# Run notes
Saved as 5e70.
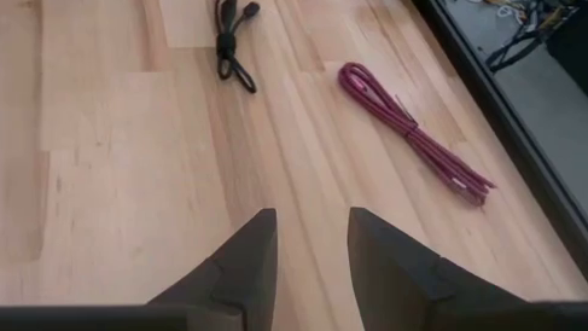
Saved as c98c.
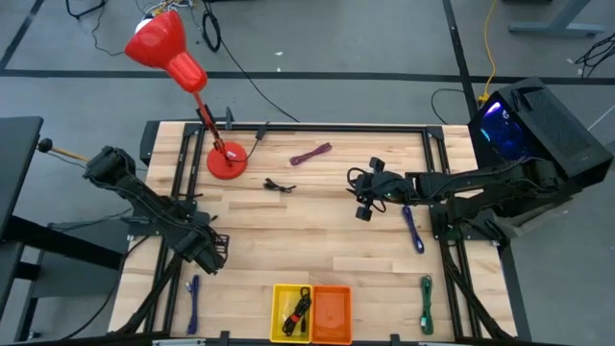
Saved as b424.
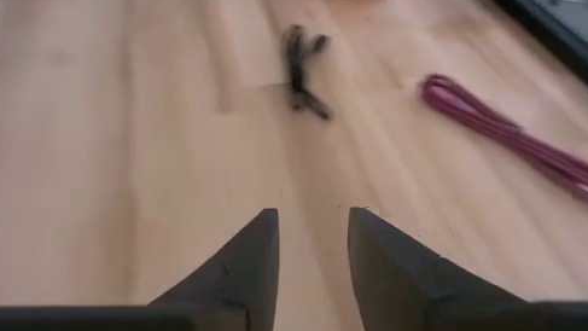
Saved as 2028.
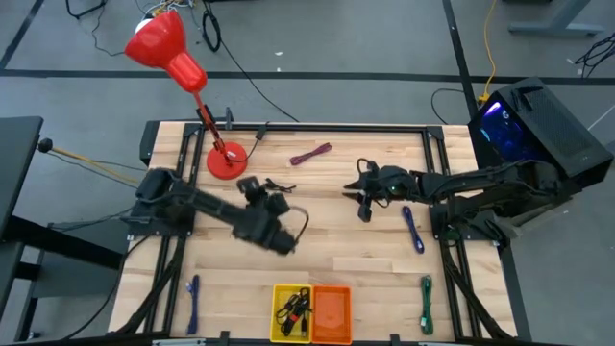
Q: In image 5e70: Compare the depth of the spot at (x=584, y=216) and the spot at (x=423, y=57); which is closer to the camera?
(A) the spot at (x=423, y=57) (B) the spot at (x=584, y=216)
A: (B)
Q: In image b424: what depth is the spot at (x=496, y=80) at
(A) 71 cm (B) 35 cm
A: (B)
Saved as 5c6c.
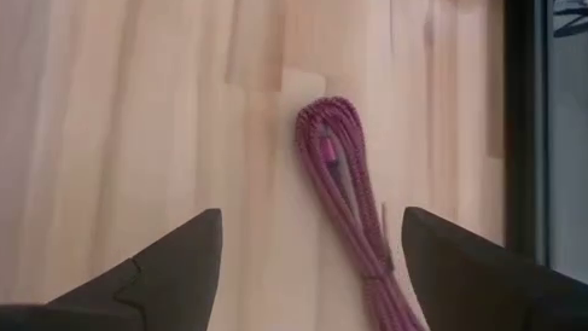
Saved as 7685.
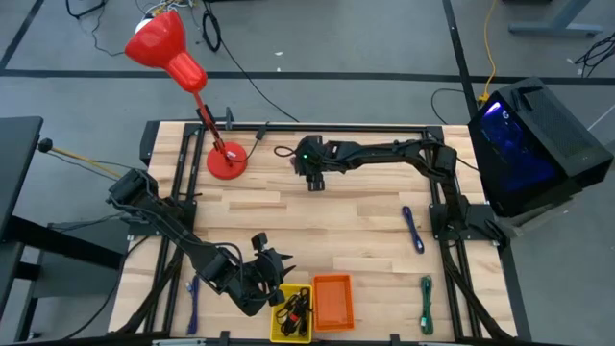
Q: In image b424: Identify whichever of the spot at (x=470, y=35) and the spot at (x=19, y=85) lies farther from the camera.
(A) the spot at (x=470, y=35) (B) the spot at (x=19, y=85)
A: (A)
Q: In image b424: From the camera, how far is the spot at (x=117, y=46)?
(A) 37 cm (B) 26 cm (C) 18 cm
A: (A)
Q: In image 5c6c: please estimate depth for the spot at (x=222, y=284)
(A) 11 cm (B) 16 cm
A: (B)
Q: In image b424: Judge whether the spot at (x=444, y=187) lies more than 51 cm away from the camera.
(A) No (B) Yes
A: (A)
